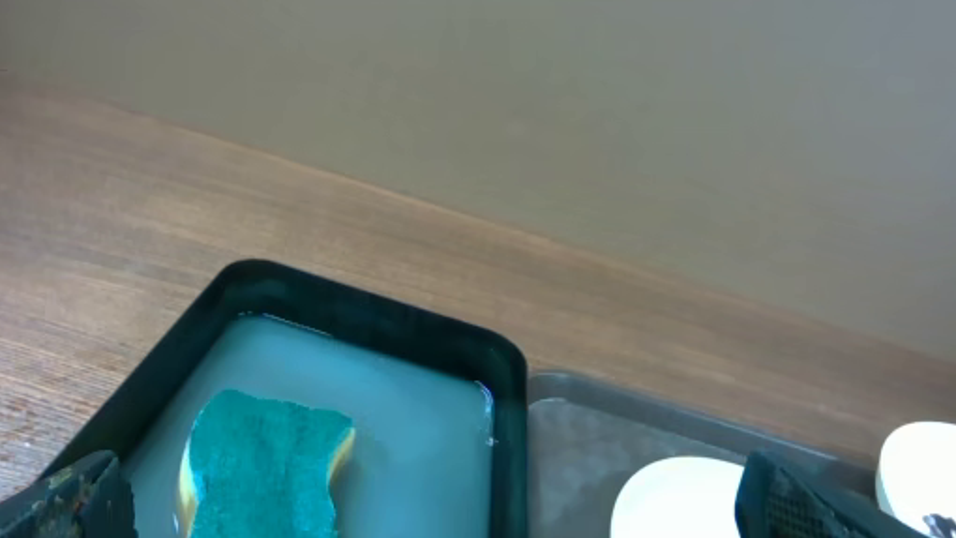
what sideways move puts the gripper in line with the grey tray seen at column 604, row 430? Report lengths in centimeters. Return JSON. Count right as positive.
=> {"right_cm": 10.8}
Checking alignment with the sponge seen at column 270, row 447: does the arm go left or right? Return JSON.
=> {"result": "left"}
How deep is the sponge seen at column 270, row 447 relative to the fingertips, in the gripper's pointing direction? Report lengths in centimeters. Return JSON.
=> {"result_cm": 13.5}
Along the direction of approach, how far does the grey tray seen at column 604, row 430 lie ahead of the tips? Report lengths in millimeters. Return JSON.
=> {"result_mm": 232}
